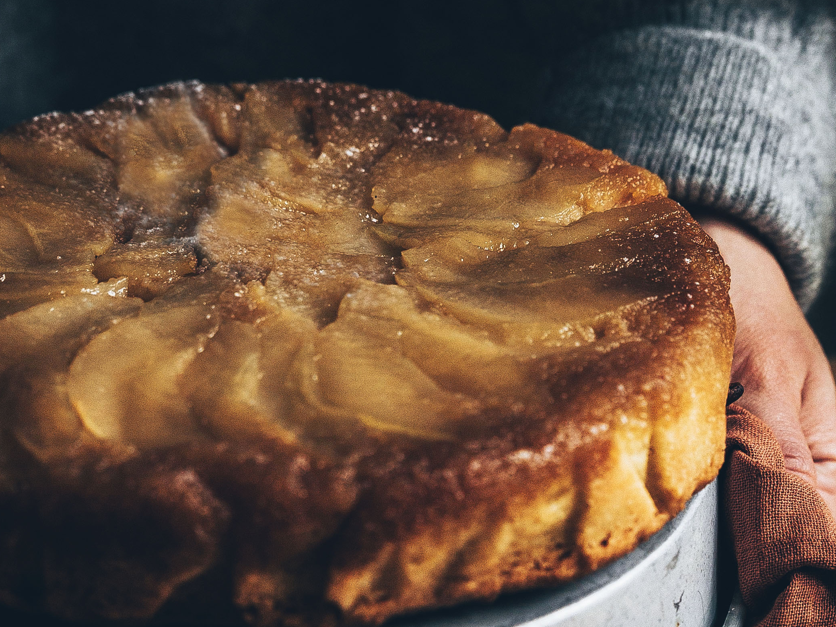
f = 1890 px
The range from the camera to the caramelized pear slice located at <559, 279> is forty-seven centimetres.
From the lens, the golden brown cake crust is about forty-four centimetres away.
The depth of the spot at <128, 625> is forty-one centimetres.
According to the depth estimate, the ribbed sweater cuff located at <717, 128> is fifty-seven centimetres from the camera.
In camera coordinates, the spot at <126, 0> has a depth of seventy-two centimetres.
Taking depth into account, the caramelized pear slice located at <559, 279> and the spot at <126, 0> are thirty-one centimetres apart.
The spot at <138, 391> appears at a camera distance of forty-three centimetres.
